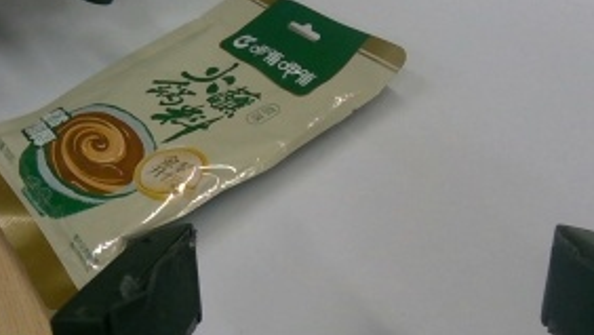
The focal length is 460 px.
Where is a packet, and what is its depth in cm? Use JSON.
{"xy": [194, 114], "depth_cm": 21.0}
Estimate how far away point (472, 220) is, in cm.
18.5
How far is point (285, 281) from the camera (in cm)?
17.4
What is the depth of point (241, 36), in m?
0.251
